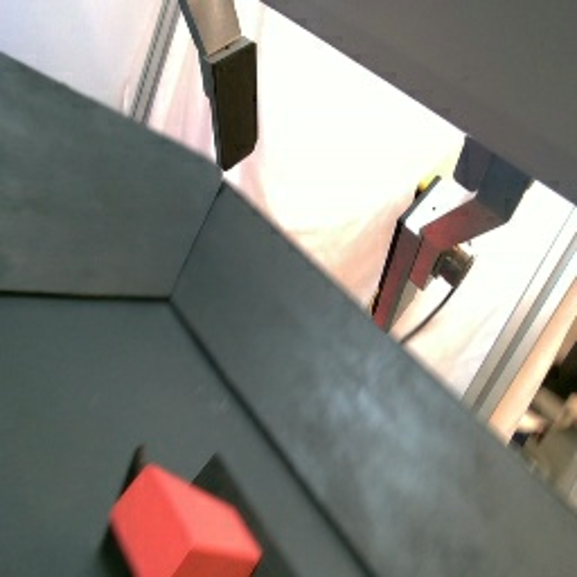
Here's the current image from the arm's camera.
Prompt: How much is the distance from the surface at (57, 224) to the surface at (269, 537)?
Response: Roughly 36.6 centimeters.

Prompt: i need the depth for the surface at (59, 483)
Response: Roughly 27.4 centimeters.

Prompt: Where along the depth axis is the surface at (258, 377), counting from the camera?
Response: Roughly 48.3 centimeters.

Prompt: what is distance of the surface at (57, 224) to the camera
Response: Roughly 42.7 centimeters.

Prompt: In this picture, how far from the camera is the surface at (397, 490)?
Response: Roughly 40.9 centimeters.

